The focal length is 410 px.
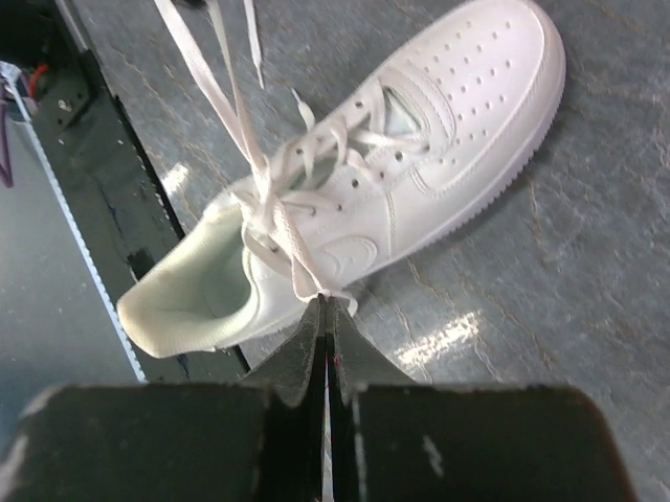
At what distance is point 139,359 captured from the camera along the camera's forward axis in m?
0.399

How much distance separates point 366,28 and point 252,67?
97 mm

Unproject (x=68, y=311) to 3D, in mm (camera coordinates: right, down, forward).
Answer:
(-291, 65, 446)

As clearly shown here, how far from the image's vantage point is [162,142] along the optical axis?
1.213 ft

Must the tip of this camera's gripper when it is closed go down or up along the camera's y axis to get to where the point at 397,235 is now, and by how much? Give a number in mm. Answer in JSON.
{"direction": "up", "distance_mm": 30}

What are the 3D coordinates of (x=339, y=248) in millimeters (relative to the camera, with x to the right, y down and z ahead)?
(4, -2, 219)

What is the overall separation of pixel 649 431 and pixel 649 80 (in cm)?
19.1

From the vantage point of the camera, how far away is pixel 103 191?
0.406m

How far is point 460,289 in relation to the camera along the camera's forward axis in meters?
0.265

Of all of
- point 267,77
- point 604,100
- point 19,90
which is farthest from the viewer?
point 19,90

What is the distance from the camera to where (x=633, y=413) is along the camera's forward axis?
22.8 centimetres

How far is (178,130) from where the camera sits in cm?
36.0

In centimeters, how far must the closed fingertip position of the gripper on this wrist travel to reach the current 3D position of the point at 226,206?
8.1

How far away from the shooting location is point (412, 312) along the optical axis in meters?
0.280

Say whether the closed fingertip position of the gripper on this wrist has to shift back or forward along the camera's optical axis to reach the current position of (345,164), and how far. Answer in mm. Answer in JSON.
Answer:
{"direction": "forward", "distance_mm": 54}

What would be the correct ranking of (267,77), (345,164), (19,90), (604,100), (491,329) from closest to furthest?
(345,164) < (604,100) < (491,329) < (267,77) < (19,90)

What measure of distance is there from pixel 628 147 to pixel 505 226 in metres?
0.075

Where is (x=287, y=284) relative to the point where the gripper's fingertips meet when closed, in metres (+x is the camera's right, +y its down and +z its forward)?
(-0.022, -0.003, 0.068)

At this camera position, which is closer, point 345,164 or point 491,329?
point 345,164

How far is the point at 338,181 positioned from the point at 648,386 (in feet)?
0.671

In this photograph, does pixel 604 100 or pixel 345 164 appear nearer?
pixel 345 164

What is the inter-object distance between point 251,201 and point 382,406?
0.171m

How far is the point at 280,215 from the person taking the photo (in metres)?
0.180

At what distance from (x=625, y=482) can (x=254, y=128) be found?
32.8cm

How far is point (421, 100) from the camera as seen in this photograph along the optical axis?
19.7cm

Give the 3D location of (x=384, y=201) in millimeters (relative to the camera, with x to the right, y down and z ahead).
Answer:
(27, -27, 215)
